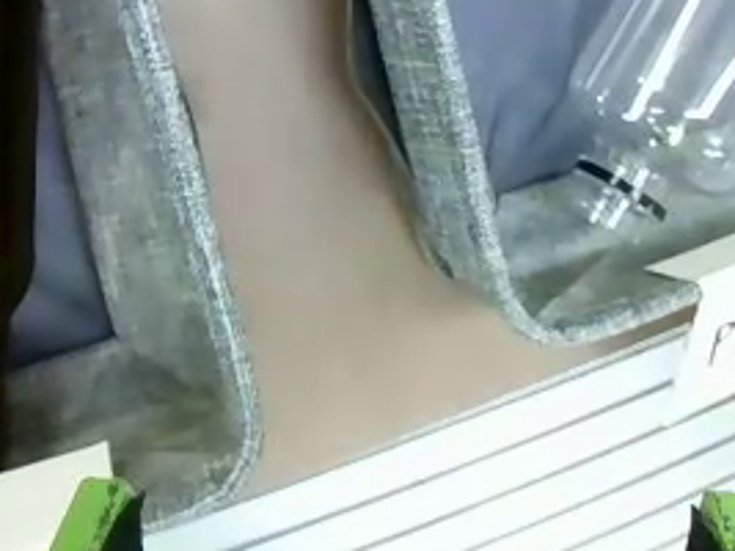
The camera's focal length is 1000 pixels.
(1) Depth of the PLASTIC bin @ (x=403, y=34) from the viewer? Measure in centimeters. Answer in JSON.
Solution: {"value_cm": 31.1}
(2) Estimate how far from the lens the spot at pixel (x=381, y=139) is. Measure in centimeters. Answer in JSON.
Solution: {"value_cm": 39.7}
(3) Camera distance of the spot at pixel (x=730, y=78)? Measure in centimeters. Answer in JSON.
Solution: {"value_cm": 42.3}
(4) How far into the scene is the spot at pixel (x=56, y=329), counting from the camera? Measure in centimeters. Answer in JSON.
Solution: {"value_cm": 37.7}
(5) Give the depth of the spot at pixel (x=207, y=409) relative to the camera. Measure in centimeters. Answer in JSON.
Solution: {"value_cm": 35.2}
